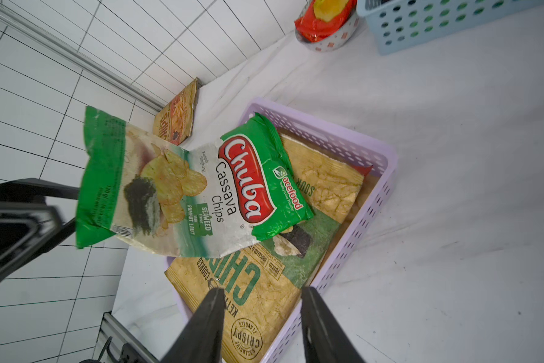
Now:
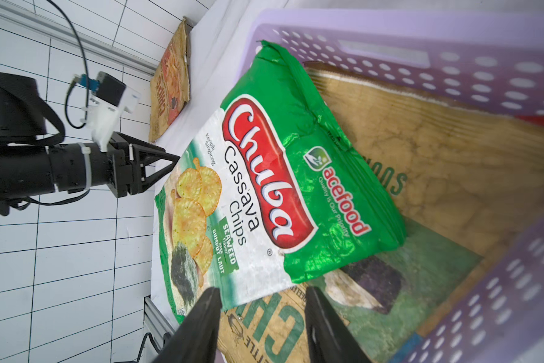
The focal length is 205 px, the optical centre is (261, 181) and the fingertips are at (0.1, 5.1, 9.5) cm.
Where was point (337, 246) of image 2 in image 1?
[286, 217]
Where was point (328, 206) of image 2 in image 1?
[284, 196]
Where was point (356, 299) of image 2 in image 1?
[289, 251]
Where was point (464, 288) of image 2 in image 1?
[335, 239]
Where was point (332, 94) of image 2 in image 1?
[286, 146]
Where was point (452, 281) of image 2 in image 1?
[329, 236]
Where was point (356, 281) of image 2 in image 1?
[290, 241]
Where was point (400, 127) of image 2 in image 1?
[313, 165]
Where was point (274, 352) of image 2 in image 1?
[239, 296]
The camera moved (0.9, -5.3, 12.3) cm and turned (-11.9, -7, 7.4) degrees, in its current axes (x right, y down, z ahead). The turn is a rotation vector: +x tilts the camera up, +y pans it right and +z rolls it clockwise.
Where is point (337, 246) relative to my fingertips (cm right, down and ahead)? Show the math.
In image 1: (286, 217)
Lens distortion: small
Without the rotation = (286, 217) rotated by (11.9, 7, -7.4) degrees = (313, 169)
Parallax in y = 169 − 246 = -77 px
Pixels from centre = 169 − 181 = -12 px
Depth = (focal length × move down − pixels from centre × move ahead) ÷ parallax = (205 × (-5.3) − (-12) × 12.3) ÷ (-77) = (-1086.5 − (-147.6)) ÷ (-77) = -938.9 ÷ (-77) = 12.2 cm
Right of the camera ≈ 4.5 cm
Down from the camera ≈ 3.7 cm
From the fingertips = (right, down, depth) − fingertips = (4.5, 3.7, 12.2) − (0.1, 5.1, 9.5) = (4.4, -1.4, 2.7) cm
Between the fingers? no
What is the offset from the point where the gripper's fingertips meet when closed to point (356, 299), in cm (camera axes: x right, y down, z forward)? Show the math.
In image 1: (289, 251)
Lens distortion: small
Without the rotation = (289, 251) rotated by (11.9, 7, -7.4) degrees = (319, 202)
Parallax in y = 202 − 299 = -97 px
Pixels from centre = 202 − 181 = 21 px
Depth = (focal length × move down − pixels from centre × move ahead) ÷ parallax = (205 × (-5.3) − 21 × 12.3) ÷ (-97) = (-1086.5 − 258.3) ÷ (-97) = -1344.8 ÷ (-97) = 13.9 cm
Right of the camera ≈ 6.4 cm
Down from the camera ≈ 7.5 cm
From the fingertips = (right, down, depth) − fingertips = (6.4, 7.5, 13.9) − (0.1, 5.1, 9.5) = (6.3, 2.4, 4.4) cm
Between the fingers? no
